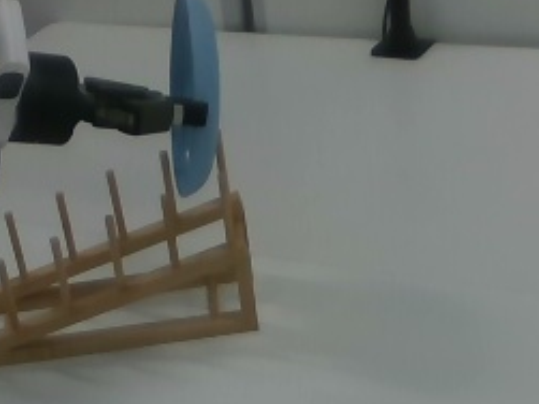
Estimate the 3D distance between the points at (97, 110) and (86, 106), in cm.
1.1
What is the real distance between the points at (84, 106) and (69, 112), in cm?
1.4
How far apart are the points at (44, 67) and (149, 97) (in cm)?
9.9
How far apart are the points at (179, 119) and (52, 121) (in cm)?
12.2
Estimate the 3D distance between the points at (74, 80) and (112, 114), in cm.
4.2
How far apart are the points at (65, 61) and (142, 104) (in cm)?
7.4
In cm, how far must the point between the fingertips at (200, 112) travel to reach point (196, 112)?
1.8
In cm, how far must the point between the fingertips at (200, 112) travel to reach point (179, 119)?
3.2
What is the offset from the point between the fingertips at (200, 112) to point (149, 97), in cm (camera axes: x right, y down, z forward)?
-4.4, -0.6, -4.3
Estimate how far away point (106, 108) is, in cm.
107.3
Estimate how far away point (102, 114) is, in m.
1.076
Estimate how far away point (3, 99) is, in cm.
102.0
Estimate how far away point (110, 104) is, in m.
1.073
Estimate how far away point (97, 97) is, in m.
1.073
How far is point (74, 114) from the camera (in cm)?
106.7
